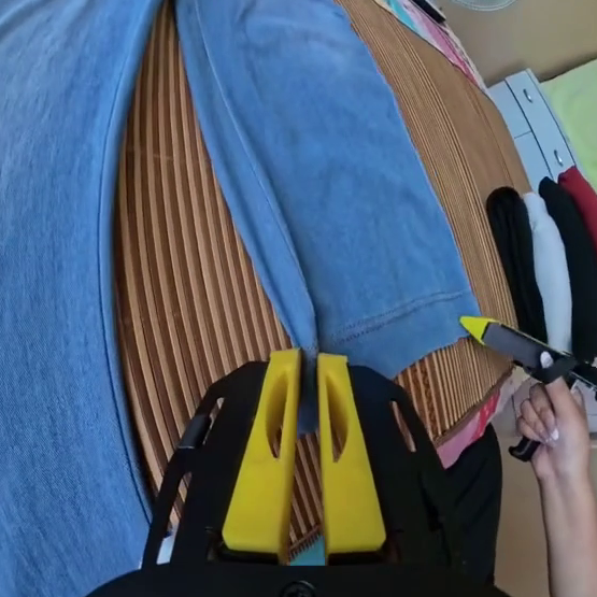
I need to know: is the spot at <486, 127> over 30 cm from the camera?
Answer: yes
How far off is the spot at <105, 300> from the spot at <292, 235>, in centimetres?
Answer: Around 12 cm.
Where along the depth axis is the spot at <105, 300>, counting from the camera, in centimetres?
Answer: Around 12 cm.
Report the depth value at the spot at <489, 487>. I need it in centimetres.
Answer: Somewhere near 35 cm.
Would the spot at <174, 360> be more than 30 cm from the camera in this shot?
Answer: no
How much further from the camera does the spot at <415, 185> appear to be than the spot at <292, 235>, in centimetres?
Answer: Something like 11 cm.
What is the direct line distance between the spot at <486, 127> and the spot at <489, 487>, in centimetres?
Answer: Somewhere around 86 cm.
